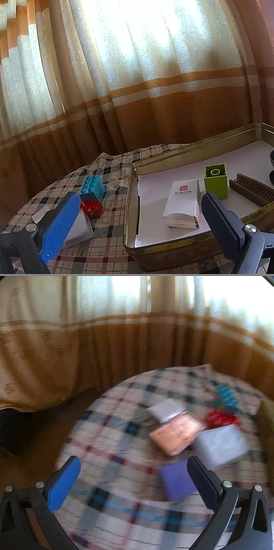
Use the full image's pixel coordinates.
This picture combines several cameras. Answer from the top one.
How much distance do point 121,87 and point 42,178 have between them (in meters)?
1.00

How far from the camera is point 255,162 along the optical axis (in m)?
0.23

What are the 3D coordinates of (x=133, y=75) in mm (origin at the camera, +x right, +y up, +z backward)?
(-13, 248, -627)

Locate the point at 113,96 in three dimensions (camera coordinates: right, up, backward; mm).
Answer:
(-92, 161, -633)

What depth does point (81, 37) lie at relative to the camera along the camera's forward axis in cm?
60.0

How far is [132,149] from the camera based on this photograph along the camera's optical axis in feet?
2.27

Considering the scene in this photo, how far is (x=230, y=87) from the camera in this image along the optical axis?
19.16 inches

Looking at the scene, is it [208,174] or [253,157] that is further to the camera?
[253,157]

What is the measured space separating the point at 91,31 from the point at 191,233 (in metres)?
0.77

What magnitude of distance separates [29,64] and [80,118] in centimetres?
56.1

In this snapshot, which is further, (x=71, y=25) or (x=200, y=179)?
(x=71, y=25)

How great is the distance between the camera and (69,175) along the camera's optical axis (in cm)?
44.5

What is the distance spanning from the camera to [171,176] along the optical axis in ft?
0.96

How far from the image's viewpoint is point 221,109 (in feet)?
1.73

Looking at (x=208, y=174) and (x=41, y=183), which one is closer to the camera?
(x=208, y=174)

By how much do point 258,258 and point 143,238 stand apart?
0.17 meters

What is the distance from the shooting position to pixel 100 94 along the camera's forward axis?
26.46 inches
